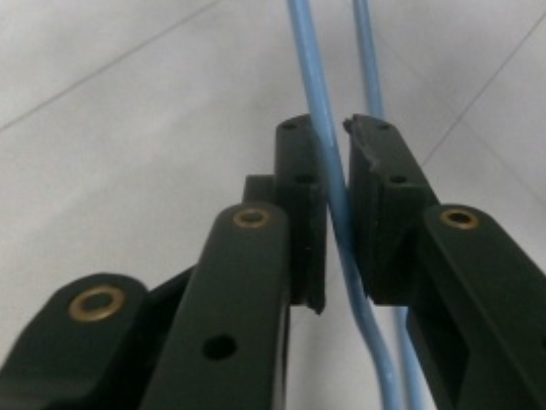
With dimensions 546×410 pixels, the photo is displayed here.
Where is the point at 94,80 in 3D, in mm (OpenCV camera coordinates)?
(-52, -37, 132)

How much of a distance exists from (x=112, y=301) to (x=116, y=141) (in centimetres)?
7.4

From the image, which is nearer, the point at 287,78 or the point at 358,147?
the point at 358,147

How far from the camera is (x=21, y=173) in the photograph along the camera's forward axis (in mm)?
118

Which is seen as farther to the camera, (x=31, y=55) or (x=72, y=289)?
(x=31, y=55)

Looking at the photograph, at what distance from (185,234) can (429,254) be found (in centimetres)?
7.3

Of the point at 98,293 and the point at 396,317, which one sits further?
the point at 396,317

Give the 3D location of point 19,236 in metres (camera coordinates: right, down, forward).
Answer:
(-0.063, 0.008, 0.113)

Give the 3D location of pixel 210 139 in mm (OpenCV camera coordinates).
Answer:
(-19, -20, 137)

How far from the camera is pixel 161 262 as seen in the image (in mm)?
121

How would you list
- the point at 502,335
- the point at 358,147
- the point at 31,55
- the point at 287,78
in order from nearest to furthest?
the point at 502,335 → the point at 358,147 → the point at 31,55 → the point at 287,78

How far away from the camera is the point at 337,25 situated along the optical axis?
0.168 meters

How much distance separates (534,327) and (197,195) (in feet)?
0.314

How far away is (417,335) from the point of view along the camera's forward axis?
0.264ft

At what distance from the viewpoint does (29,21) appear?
132 mm

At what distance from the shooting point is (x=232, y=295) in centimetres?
6.3

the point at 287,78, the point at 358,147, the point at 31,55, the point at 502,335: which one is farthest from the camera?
the point at 287,78

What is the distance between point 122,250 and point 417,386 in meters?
0.090

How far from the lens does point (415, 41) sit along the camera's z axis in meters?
0.178

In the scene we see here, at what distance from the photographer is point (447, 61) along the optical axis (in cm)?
18.0

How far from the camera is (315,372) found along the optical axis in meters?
0.124

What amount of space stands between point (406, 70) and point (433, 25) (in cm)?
3.2

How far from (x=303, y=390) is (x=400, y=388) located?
0.030 m
